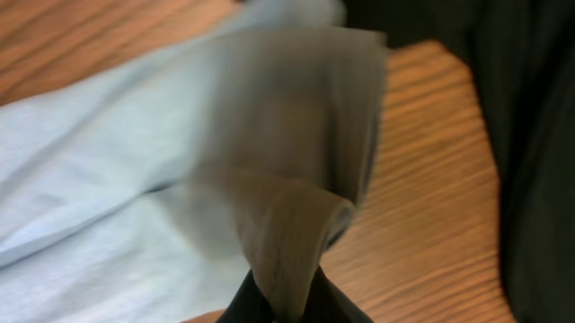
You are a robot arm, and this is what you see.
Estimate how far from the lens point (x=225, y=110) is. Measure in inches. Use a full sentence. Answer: Looking through the camera, point (x=225, y=110) is about 5in away.
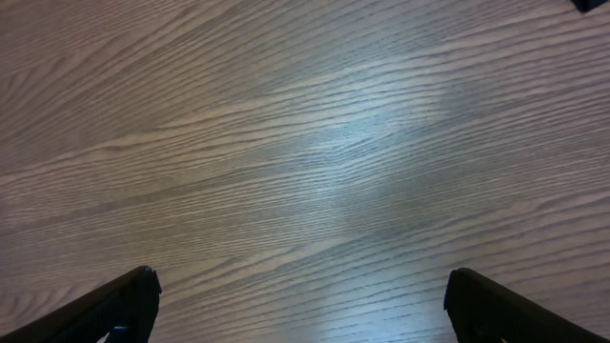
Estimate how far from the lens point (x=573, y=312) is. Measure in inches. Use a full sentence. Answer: Looking through the camera, point (x=573, y=312) is about 11in away.
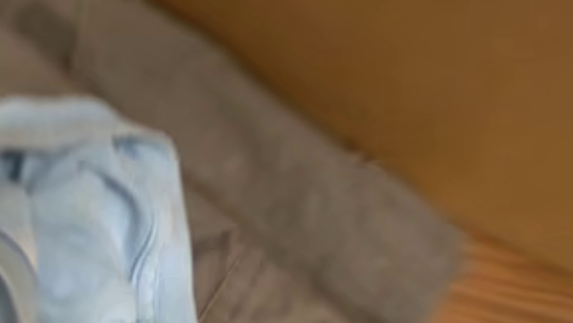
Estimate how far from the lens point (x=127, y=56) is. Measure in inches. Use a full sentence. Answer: Looking through the camera, point (x=127, y=56) is about 10in away.
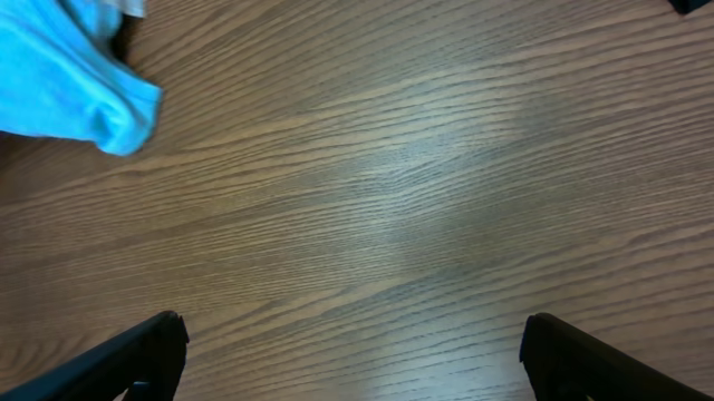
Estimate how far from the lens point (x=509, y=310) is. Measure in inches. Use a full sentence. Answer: Looking through the camera, point (x=509, y=310) is about 12in away.
